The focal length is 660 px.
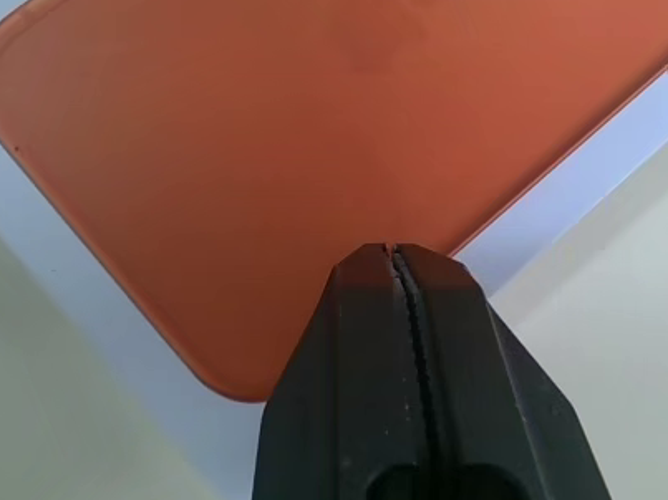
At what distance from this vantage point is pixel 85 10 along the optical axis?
0.101 meters

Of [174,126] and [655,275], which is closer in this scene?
[174,126]

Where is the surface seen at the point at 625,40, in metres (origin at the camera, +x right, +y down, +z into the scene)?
(0.052, -0.037, 0.114)

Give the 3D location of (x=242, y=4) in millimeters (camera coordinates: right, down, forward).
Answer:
(-15, -40, 105)

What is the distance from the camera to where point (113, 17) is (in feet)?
0.334

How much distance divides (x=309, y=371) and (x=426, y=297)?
0.64 inches

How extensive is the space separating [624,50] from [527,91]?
0.067 feet

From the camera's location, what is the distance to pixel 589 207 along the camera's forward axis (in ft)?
0.367

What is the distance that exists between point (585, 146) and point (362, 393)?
2.76 inches

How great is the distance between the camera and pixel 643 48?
0.115 metres

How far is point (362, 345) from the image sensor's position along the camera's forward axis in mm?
69

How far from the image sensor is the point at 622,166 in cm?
11.3

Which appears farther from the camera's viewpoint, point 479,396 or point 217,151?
point 217,151

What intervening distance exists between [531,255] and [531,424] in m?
0.051

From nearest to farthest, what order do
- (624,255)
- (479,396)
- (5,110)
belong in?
(479,396)
(5,110)
(624,255)

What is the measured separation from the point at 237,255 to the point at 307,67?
0.033 m

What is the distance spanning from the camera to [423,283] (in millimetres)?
78

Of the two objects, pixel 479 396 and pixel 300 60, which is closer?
pixel 479 396

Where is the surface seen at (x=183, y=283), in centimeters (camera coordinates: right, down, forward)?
(-2.2, 0.5, 9.8)

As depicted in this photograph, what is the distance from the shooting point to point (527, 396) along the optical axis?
6.7 cm

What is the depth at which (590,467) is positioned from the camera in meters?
0.062

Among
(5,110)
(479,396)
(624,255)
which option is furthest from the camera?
(624,255)
